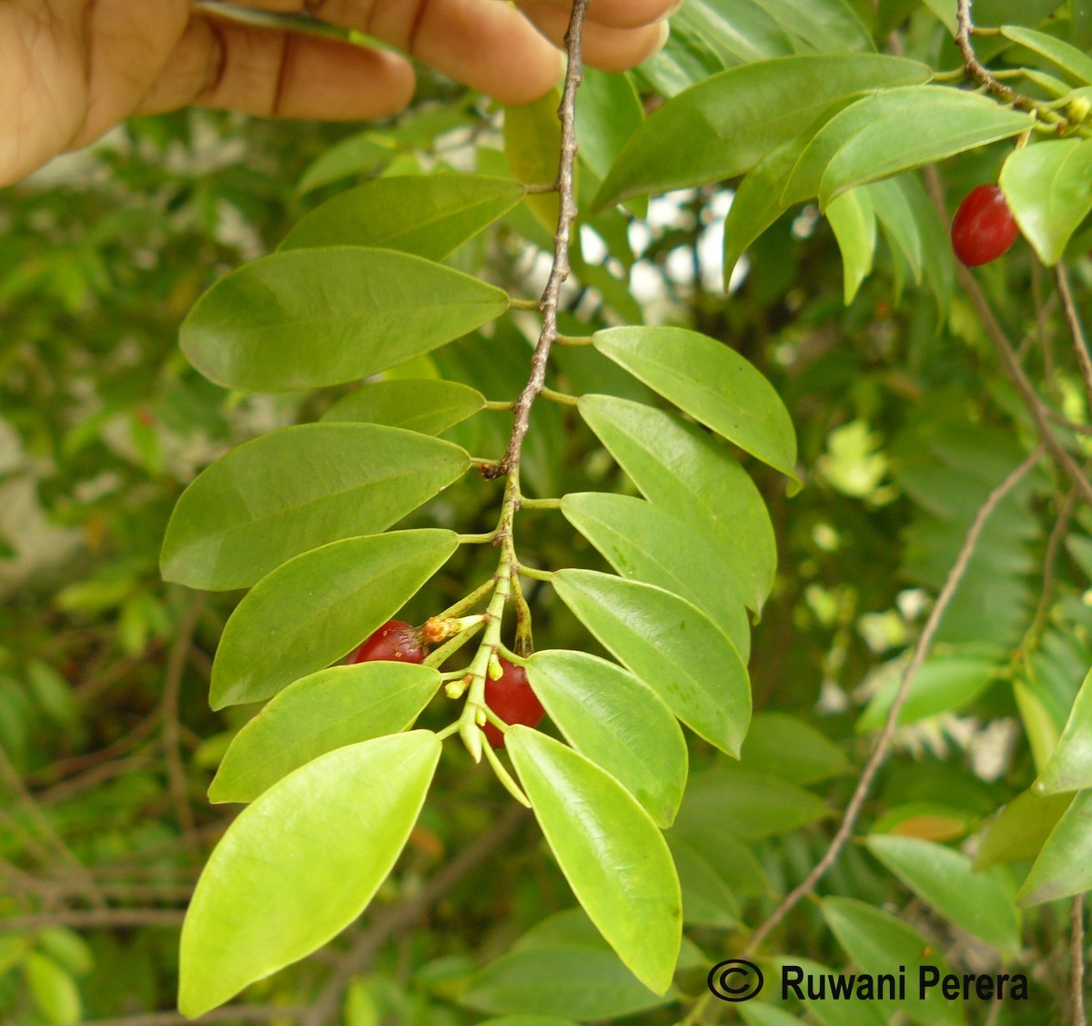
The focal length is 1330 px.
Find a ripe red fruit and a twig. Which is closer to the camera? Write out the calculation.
Ripe red fruit: pixel (511, 702), depth ≈ 23.3 cm
Twig: pixel (896, 705), depth ≈ 31.8 cm
Comparison: 23.3 < 31.8
Closer to the camera: ripe red fruit
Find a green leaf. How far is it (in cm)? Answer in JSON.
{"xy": [743, 119], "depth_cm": 26.5}
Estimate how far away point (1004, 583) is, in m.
0.397
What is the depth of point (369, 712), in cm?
21.5
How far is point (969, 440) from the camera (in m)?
0.420
